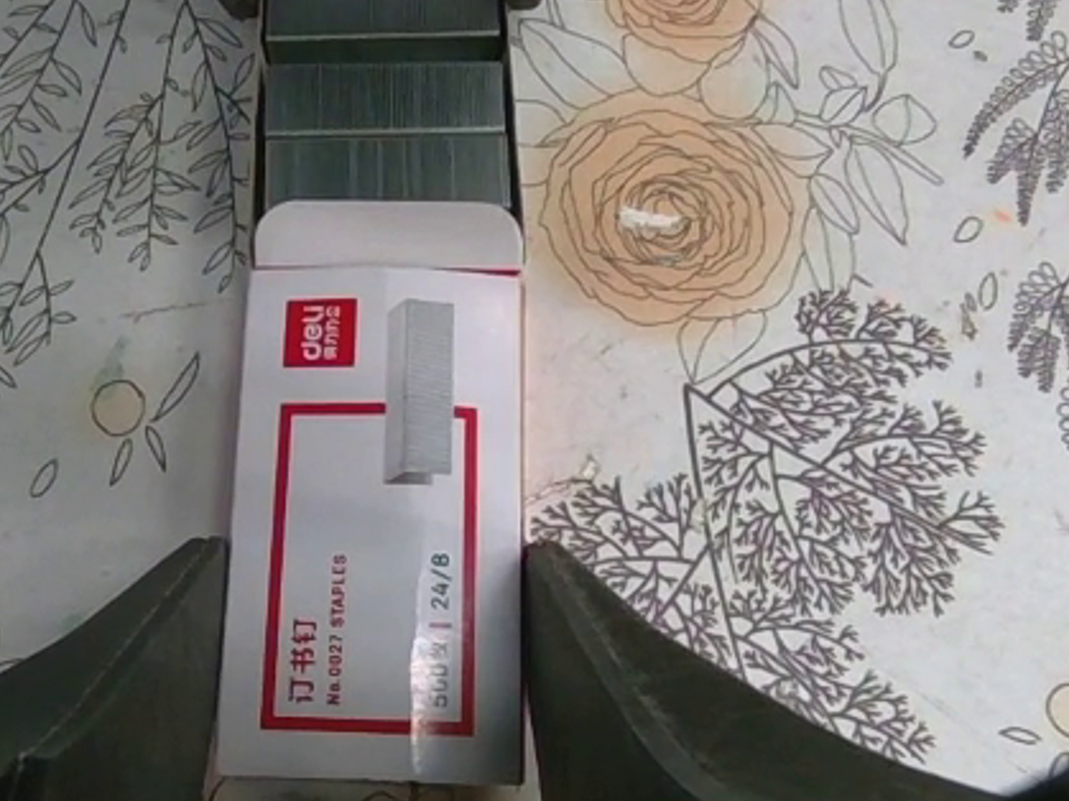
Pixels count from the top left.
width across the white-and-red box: 3.7 cm
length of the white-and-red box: 7.6 cm
